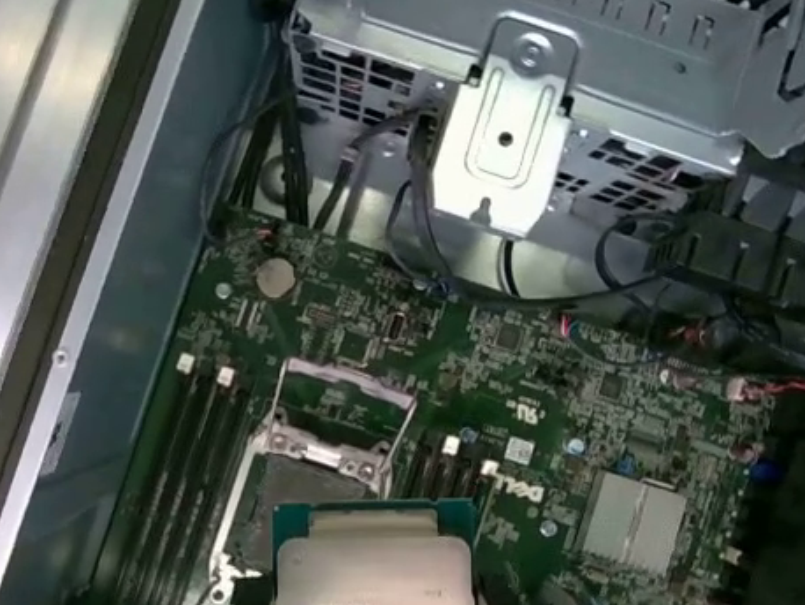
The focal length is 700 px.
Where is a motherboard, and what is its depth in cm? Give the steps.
Location: (598, 451)
Endpoints: (147, 417), (717, 595)
Size in the image = sqrt((717 - 147)**2 + (595 - 417)**2) = 597 px
Real size ~ 30.3 cm
Distance = focal length * real size / size in the image = 700 * 30.3 / 597 = 35.5 cm
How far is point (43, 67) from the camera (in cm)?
38.8
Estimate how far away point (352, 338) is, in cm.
35.7
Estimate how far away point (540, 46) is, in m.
0.282
